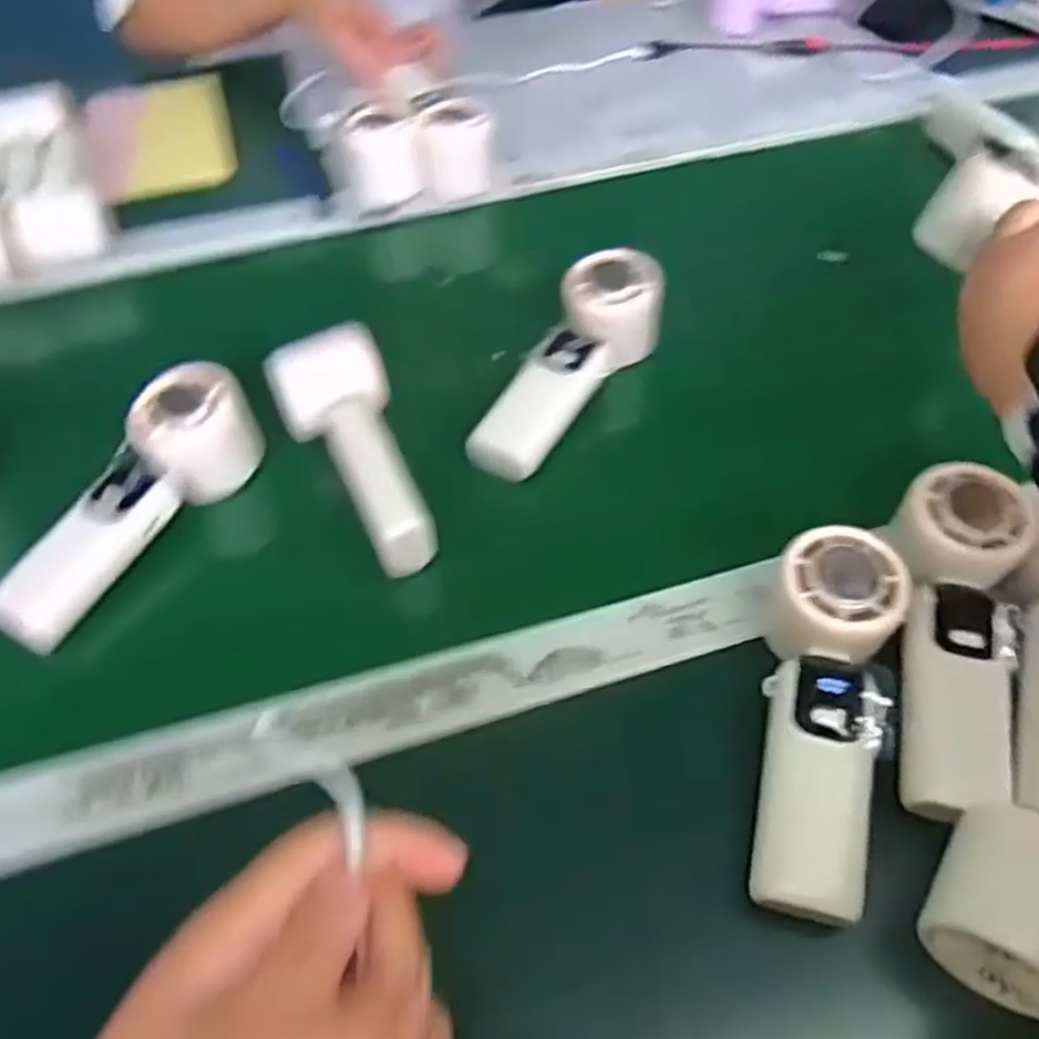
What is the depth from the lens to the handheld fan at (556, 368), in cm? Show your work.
Opposite edges: (642, 251), (507, 481)
Actual span across the line of sight ≈ 16.2 cm
Apparent span = √((642 - 507)² + (481 - 251)²) = 267 px
Focal length ≈ 850 px
Distance = focal length × actual span / apparent span = 850 × 16.2 / 267 = 51.6 cm
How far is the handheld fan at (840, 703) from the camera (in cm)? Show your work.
Opposite edges: (853, 526), (794, 917)
Actual span across the line of sight ≈ 17.7 cm
Apparent span = √((853 - 794)² + (917 - 526)²) = 395 px
Distance = focal length × actual span / apparent span = 850 × 17.7 / 395 = 38.1 cm
